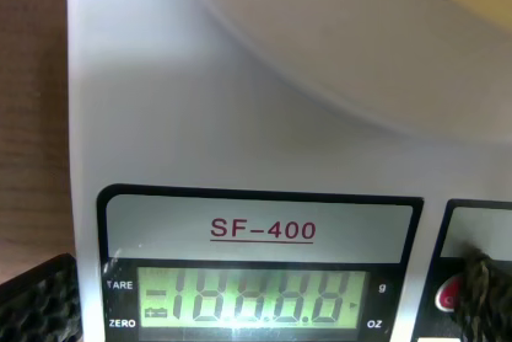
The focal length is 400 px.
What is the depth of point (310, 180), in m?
0.082
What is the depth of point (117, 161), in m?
0.078
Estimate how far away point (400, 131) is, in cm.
7.7
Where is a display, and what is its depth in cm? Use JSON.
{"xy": [193, 298], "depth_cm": 8.9}
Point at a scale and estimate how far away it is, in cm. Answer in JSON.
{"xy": [278, 219], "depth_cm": 8.4}
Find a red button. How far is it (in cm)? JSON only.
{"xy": [449, 289], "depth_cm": 9.5}
